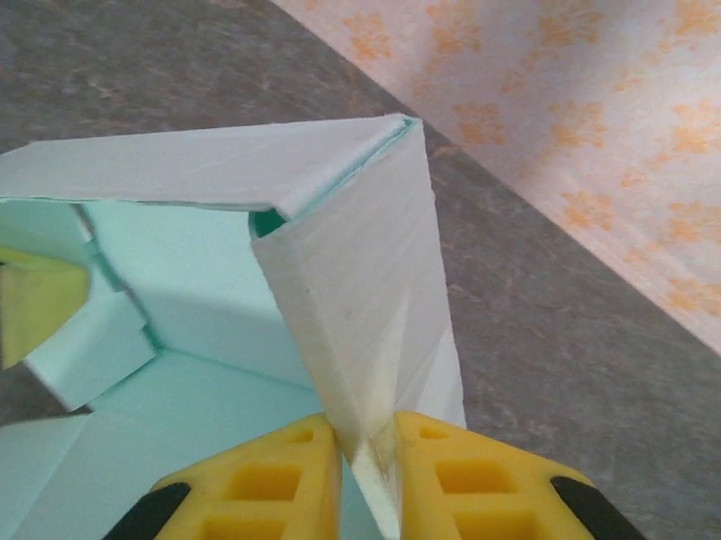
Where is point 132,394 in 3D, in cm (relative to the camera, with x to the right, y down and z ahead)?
(-10.2, 5.6, 19.1)

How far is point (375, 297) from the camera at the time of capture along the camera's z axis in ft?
0.277

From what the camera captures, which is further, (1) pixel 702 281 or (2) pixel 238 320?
(1) pixel 702 281

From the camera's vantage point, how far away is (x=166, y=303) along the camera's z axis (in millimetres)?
186

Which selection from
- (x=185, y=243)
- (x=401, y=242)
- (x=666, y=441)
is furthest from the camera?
(x=666, y=441)

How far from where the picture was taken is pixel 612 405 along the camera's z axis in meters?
0.404

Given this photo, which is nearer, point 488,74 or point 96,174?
point 96,174

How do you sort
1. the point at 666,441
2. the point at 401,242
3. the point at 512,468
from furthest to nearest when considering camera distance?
1. the point at 666,441
2. the point at 401,242
3. the point at 512,468

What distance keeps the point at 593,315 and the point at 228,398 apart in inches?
15.25

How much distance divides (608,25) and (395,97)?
8.25 inches

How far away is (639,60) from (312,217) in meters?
0.382

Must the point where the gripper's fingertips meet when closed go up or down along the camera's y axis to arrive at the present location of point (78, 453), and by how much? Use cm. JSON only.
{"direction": "down", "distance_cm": 3.8}

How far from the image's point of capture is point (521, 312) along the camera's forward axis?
1.354 feet

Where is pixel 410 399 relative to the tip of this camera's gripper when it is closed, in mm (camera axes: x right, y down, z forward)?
(10, -4, 9)

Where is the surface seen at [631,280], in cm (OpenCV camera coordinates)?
(29.2, 1.6, 47.8)

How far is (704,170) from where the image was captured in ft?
1.202

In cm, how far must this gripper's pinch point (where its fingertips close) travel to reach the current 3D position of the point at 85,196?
7.9

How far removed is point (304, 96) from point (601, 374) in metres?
0.392

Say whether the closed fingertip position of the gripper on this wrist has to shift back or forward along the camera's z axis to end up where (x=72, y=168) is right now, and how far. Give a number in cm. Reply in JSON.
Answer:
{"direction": "forward", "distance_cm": 2.8}

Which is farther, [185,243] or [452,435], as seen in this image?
[185,243]

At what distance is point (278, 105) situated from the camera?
1.370ft

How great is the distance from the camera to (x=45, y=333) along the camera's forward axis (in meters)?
0.156

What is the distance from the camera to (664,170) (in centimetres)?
38.3

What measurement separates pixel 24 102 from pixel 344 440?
39.3 centimetres

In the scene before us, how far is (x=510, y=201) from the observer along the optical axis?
470mm

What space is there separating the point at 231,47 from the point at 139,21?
3.27 inches

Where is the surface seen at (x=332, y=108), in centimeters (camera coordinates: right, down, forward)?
(-3.2, -15.7, 43.8)
